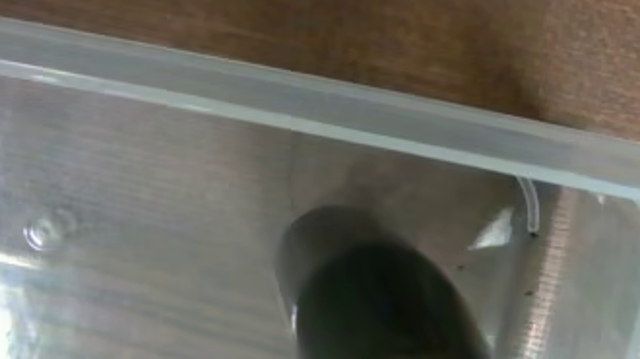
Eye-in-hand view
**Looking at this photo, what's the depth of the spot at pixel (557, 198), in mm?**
167 mm

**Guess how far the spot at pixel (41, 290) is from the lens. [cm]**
20.6 cm

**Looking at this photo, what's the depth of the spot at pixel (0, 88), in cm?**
19.3 cm

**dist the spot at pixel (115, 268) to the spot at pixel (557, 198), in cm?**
13.3 cm

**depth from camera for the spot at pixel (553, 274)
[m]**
0.172 m

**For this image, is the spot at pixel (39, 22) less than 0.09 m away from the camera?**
no

